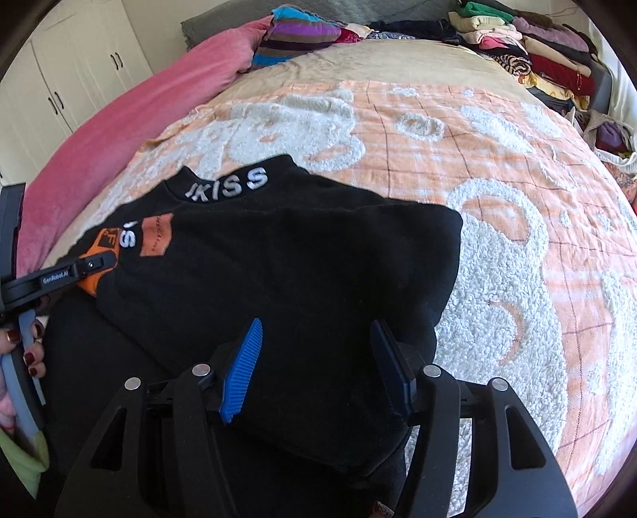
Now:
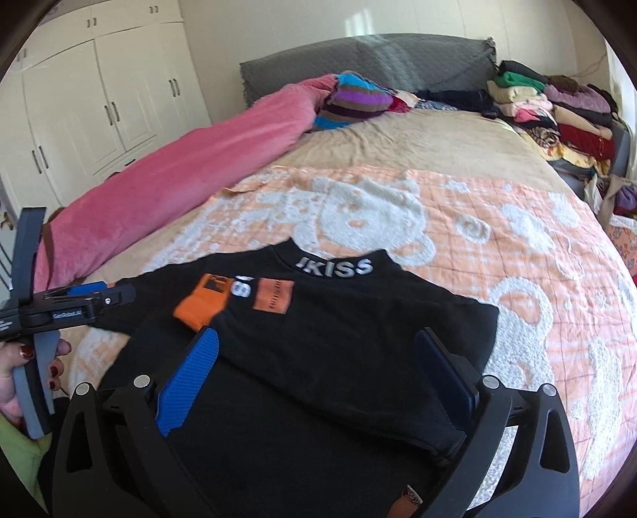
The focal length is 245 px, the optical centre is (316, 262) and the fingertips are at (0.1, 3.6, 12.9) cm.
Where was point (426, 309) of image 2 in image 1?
[331, 218]
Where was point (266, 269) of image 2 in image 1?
[159, 208]
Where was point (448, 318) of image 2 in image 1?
[369, 231]
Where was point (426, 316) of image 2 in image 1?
[332, 230]
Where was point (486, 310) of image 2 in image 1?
[437, 214]
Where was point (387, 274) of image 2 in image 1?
[287, 183]
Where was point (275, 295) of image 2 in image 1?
[158, 234]
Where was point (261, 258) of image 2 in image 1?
[156, 198]
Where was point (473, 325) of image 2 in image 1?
[416, 242]
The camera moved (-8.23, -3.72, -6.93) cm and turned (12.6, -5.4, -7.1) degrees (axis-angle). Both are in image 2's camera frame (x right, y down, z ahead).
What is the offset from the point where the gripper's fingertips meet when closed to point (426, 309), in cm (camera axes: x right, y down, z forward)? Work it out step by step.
Match in image 1: (331, 218)
Lens distortion: too large to triangulate
Depth by eye: about 21.9 cm
Right of the camera: about 10.7 cm
Down from the camera: about 4.5 cm
Offset = (right, down, depth) - fingertips = (10.7, 4.5, 21.9) - (0.1, 3.6, 12.9) = (10.6, 0.9, 9.0) cm
Between the fingers? no
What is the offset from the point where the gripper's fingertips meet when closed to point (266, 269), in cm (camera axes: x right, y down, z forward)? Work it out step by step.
Match in image 1: (159, 208)
Lens distortion: too large to triangulate
Depth by eye: about 31.9 cm
Right of the camera = (x - centre x) * depth / focal length = (266 - 316) * 31.9 / 245 = -6.5 cm
Down from the camera = (y - centre y) * depth / focal length = (269 - 262) * 31.9 / 245 = 0.9 cm
Offset = (right, down, depth) - fingertips = (-6.5, 0.9, 31.9) - (0.1, 3.6, 12.9) = (-6.6, -2.7, 19.0) cm
Between the fingers? no
